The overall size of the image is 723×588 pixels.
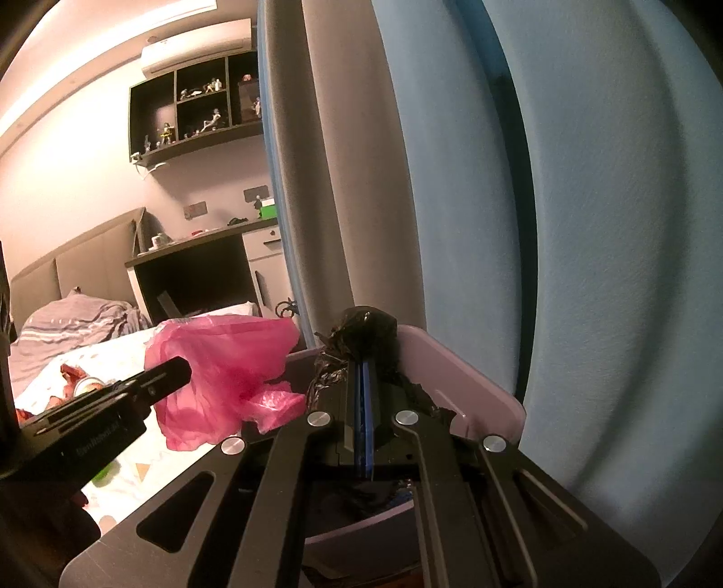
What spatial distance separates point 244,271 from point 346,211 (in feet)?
4.100

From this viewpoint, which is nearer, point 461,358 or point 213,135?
point 461,358

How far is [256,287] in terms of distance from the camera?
141.6 cm

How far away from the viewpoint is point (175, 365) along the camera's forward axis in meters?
0.138

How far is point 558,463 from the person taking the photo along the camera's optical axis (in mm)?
126

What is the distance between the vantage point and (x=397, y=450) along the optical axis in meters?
0.072

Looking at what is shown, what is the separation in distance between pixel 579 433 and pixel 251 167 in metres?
2.072

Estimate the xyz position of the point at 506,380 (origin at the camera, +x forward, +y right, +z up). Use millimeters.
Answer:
(222, 133, -75)

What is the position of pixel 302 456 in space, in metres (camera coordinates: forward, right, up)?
(0.063, -0.015, -0.041)

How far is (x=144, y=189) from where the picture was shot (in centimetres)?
144.0

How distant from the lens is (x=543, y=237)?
125 mm

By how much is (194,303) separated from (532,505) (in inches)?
72.38

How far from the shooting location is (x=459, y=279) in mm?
249

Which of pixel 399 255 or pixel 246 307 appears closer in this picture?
pixel 399 255

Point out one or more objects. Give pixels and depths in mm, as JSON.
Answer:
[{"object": "wadded black plastic bag", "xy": [361, 330], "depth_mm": 119}]

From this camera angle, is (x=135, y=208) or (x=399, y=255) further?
(x=135, y=208)

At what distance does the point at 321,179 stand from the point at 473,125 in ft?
0.910

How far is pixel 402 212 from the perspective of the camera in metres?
0.314
